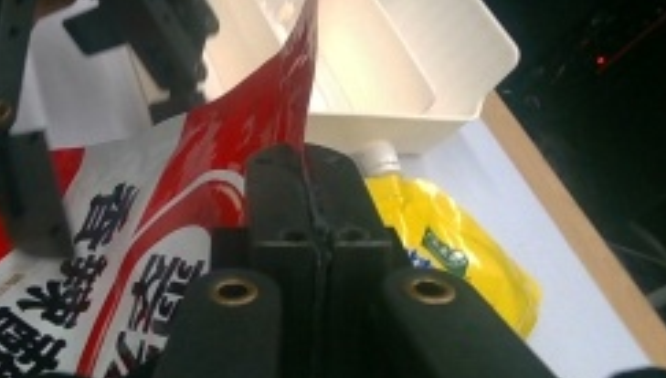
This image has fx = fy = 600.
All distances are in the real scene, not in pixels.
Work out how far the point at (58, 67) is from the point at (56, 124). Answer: 3.9 cm
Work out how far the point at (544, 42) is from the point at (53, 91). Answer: 182.1 cm
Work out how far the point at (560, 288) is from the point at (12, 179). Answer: 37.5 cm
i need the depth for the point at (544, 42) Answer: 188.4 cm
